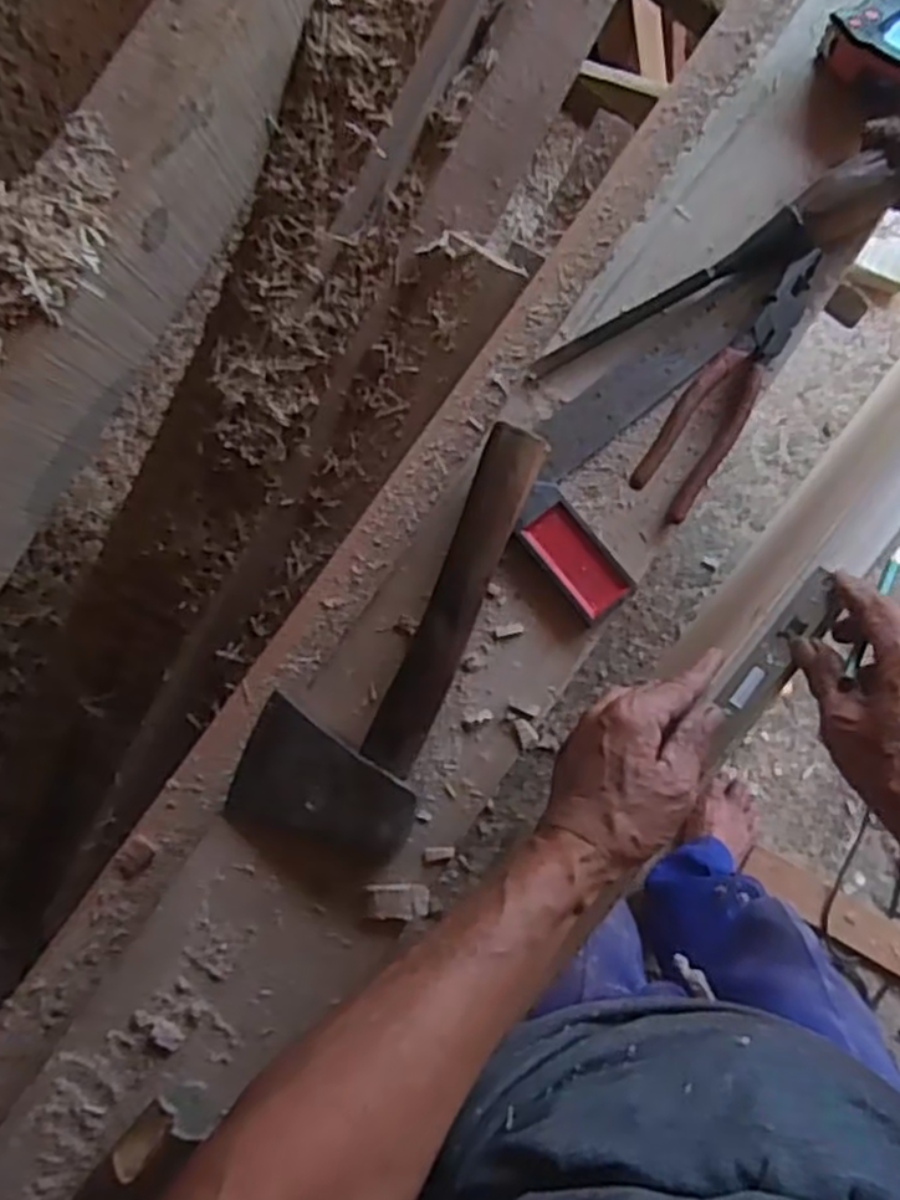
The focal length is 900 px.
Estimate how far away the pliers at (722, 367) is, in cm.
58.1
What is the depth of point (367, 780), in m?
0.532
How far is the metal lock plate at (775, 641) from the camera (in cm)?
52.8
